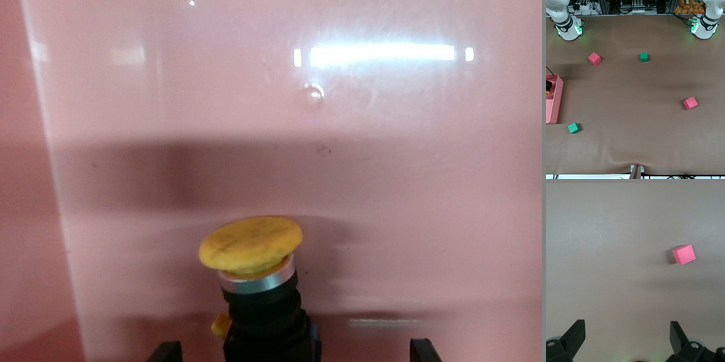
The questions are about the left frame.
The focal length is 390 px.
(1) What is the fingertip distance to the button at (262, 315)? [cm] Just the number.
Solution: 2.9
